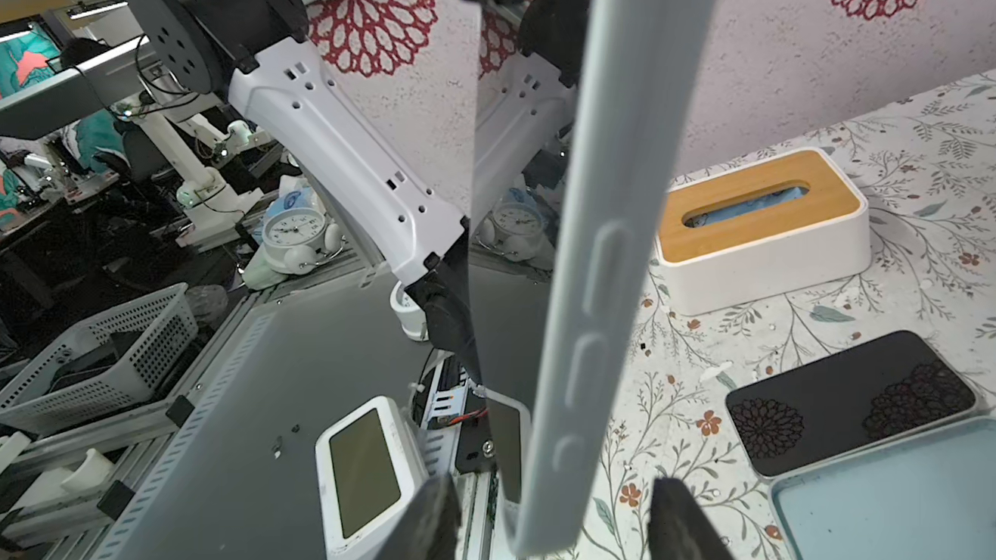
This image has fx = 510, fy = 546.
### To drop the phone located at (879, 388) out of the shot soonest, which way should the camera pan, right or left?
left

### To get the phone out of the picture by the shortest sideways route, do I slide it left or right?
right

